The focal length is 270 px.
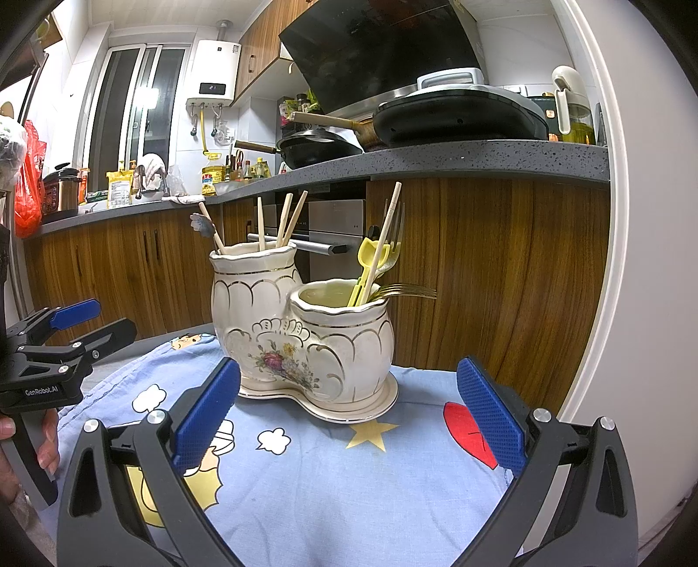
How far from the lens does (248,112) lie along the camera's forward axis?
1475 mm

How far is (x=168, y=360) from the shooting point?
28.6cm

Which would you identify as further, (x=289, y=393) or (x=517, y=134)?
(x=517, y=134)

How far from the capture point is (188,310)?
4.141ft

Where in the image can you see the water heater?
[216, 74]

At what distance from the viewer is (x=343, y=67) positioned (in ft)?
3.07

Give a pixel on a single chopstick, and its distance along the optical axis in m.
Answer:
(384, 236), 0.211 m

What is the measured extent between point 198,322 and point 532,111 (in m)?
1.60

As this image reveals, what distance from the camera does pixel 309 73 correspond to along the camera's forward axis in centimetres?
105.0

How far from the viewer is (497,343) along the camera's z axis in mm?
350

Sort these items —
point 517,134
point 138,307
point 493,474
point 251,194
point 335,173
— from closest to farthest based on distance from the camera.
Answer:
point 493,474
point 517,134
point 335,173
point 251,194
point 138,307

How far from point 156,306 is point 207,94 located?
4.615 feet

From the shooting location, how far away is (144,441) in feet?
0.17

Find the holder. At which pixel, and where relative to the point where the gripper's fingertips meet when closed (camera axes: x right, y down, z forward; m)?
[301, 336], offset (-0.035, 0.002, 0.070)

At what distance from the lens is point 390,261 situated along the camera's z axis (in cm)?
22.1

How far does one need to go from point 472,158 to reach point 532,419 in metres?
0.34

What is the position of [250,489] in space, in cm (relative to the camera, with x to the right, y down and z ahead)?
(-7.0, 15.0, 14.7)

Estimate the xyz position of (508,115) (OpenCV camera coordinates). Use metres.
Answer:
(0.228, -0.240, 0.269)

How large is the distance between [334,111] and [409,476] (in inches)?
58.39

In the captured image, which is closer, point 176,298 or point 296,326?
point 296,326
